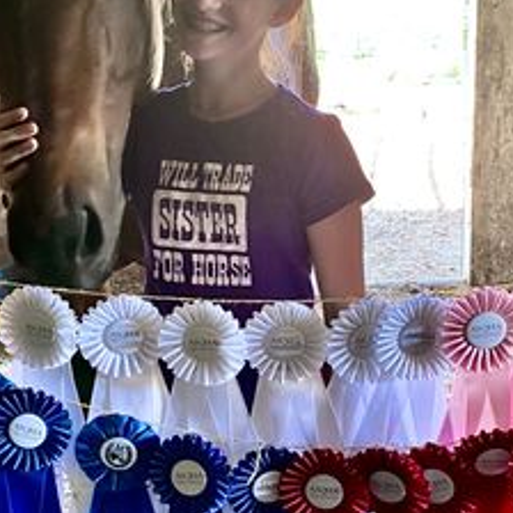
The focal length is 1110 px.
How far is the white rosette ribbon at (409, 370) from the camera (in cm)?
144.1
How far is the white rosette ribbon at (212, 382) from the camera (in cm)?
147.6
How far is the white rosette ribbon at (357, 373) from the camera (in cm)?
146.6
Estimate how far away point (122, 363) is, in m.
1.501
